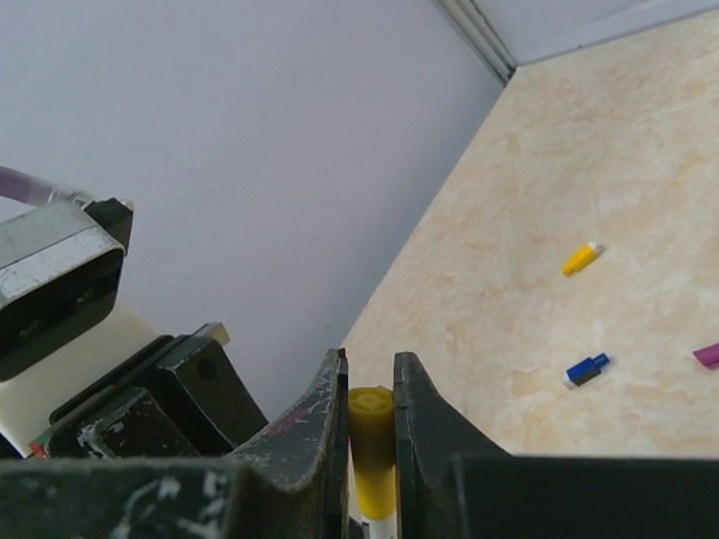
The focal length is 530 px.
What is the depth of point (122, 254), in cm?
16.0
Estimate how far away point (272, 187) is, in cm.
71.6
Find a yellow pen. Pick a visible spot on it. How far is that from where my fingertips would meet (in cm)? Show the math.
Where the fingertips would meet: at (379, 373), depth ≈ 14.9 cm
Yellow pen: at (590, 250), depth ≈ 48.3 cm
Ahead = object depth − fingertip depth = 48.3 − 14.9 = 33.4 cm
Right of the fingertips ≈ 18.6 cm
Down from the fingertips ≈ -6.7 cm
Distance = √(ahead² + right² + down²) = √(33.4² + 18.6² + (-6.7)²) = 38.8 cm
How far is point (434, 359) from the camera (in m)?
0.575
